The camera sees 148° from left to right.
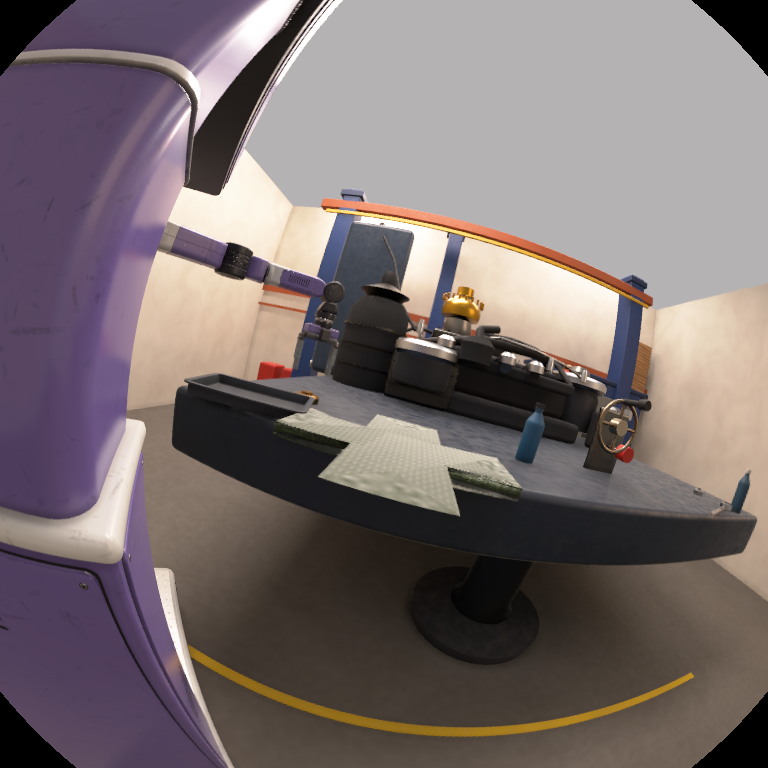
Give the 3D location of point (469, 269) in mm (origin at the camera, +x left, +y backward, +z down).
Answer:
(-1208, -3860, -1618)

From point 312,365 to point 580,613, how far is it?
2886 mm

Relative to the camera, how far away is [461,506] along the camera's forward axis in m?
0.61

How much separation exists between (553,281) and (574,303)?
0.46 m

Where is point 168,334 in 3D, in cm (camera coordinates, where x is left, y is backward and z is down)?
(230.6, -256.2, -53.0)

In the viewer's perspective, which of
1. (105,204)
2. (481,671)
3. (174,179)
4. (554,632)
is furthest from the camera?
(554,632)

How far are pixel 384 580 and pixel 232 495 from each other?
108.0 cm

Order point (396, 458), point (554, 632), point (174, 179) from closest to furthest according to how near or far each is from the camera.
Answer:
point (174, 179), point (396, 458), point (554, 632)

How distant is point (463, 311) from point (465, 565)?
161.0 centimetres

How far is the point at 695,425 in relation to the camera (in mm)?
2308

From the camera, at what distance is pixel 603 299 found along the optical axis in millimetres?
3611

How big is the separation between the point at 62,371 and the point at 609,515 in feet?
3.11

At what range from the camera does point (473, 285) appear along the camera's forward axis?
3.87 metres

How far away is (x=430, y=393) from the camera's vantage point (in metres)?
1.68

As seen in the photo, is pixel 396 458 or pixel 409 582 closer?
pixel 396 458

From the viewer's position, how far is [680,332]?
2832 millimetres

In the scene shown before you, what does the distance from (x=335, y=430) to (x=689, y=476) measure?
4.43 meters

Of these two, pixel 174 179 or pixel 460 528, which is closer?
pixel 174 179

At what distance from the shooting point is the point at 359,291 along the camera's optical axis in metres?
2.67

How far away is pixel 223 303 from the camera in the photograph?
3.37 metres

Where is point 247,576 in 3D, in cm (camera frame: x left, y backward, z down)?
(61.0, -103.3, 86.0)

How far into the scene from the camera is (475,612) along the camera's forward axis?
0.98 meters

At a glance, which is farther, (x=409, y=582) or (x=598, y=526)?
(x=409, y=582)
